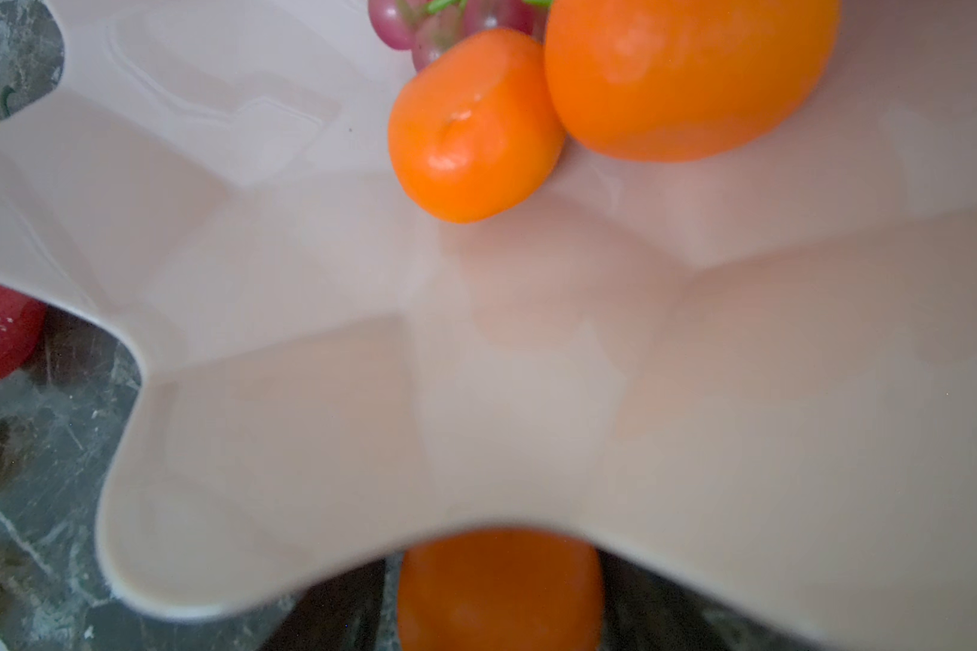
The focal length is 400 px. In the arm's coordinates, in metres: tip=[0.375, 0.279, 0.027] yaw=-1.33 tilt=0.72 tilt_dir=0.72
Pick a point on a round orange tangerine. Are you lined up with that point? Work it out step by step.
Round orange tangerine: at (500, 611)
Where the gripper would land if it went straight down: (489, 542)
Offset right in the image: about 0.009 m
Offset up in the image: about -0.004 m
Image right, in the arm's axes = (cos(yaw), sin(yaw)) = (cos(-1.33), sin(-1.33)) = (0.238, -0.971)
Image up, in the arm's axes = (-sin(yaw), cos(yaw)) = (0.971, 0.238)
Move = offset right * image right + offset up * image up = 0.009 * (0.238, -0.971) + (-0.004) * (0.971, 0.238) = (-0.002, -0.010) m
New position = tip + move = (0.375, 0.279) + (-0.002, -0.010) = (0.373, 0.269) m
Distance to move = sqrt((-0.002)^2 + (-0.010)^2) = 0.010 m
Lined up (within 0.02 m)? 0.010 < 0.02, so yes
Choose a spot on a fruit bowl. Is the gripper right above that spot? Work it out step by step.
Fruit bowl: at (292, 363)
Where the gripper would land if it went straight down: (489, 542)
Offset right in the image: about -0.032 m
Offset up in the image: about 0.039 m
Image right, in the arm's axes = (cos(yaw), sin(yaw)) = (cos(-1.33), sin(-1.33)) = (0.238, -0.971)
Image up, in the arm's axes = (-sin(yaw), cos(yaw)) = (0.971, 0.238)
Move = offset right * image right + offset up * image up = -0.032 * (0.238, -0.971) + 0.039 * (0.971, 0.238) = (0.030, 0.040) m
New position = tip + move = (0.375, 0.279) + (0.030, 0.040) = (0.405, 0.319) m
Distance to move = sqrt(0.030^2 + 0.040^2) = 0.050 m
Lined up (within 0.02 m)? 0.050 >= 0.02, so no
